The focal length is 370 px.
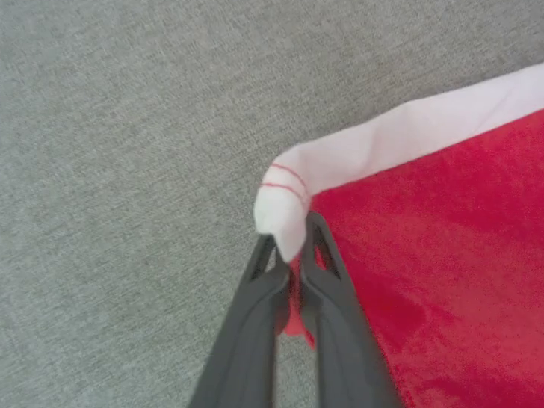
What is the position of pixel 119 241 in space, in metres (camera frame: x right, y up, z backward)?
(-0.059, -0.014, -0.151)

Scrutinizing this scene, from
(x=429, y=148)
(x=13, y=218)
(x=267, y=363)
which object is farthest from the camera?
(x=13, y=218)

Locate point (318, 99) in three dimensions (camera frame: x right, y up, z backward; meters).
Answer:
(0.019, 0.043, -0.148)

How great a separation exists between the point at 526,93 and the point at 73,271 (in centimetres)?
18.8

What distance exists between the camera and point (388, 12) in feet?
0.49

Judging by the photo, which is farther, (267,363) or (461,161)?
(461,161)

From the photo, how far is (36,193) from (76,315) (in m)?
0.05

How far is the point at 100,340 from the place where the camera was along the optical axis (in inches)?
5.83

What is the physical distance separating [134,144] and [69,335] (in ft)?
0.25

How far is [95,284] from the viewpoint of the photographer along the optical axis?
0.492 feet

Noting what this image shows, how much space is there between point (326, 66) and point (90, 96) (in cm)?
10.0

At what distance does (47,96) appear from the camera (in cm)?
15.9

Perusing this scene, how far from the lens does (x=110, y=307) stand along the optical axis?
149mm

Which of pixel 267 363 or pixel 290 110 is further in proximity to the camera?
pixel 290 110

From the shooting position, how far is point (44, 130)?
158 mm

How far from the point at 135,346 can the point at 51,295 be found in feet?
0.13

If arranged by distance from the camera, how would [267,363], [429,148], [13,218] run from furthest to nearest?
[13,218], [429,148], [267,363]

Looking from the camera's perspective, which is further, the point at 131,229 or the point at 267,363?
the point at 131,229

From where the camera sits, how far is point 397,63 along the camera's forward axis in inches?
5.74

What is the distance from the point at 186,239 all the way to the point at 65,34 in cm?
10.4

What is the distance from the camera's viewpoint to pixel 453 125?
0.13 m

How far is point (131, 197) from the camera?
152 millimetres

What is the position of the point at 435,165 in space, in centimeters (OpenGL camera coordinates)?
(6.0, 1.4, -13.0)
